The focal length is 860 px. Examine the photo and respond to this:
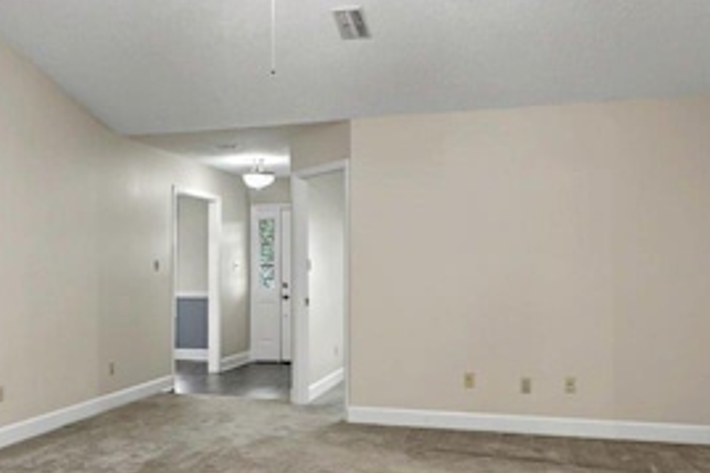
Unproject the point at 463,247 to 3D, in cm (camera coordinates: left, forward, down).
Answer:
(-80, 670, 9)

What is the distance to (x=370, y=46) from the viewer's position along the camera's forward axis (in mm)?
5777

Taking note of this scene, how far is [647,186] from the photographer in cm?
643

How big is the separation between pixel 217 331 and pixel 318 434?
161 inches

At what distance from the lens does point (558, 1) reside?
5.23 m

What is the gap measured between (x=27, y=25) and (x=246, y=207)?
5.72 metres

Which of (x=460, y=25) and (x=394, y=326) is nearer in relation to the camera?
(x=460, y=25)

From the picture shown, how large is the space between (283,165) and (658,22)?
5.07 meters

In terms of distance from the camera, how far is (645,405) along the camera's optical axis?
20.9 feet

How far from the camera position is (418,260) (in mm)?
6770

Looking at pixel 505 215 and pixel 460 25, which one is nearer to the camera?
pixel 460 25

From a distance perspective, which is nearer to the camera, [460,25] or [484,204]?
[460,25]

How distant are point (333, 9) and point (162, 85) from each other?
1651mm

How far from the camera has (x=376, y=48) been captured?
5.81 meters

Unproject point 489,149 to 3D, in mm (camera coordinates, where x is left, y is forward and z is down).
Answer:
(-987, 6688, -648)

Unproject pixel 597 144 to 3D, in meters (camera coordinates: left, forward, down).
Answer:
(-1.72, 6.51, -0.66)

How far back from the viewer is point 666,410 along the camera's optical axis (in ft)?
20.8

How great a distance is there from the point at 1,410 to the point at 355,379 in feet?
8.86

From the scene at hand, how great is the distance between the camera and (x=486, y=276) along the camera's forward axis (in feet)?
21.8

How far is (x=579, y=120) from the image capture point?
6539mm

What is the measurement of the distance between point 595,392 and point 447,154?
2.06m
